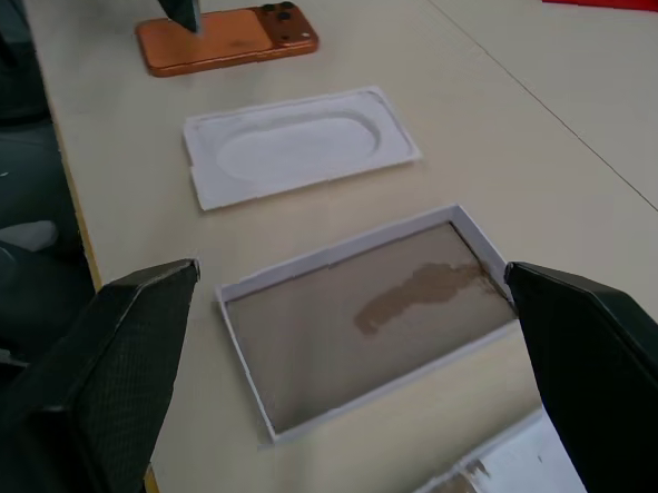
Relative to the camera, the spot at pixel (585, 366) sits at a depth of 3 inches.
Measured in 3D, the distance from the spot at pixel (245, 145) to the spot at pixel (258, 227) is 3 inches.
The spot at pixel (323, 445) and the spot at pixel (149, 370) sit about 7 inches from each other.
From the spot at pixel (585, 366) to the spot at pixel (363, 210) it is 10 inches.
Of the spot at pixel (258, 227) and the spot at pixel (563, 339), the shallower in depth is the spot at pixel (563, 339).
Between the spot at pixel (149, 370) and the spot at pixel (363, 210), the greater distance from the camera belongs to the spot at pixel (363, 210).
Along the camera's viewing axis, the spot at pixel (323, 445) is 9 inches out.
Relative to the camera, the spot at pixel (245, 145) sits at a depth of 14 inches.
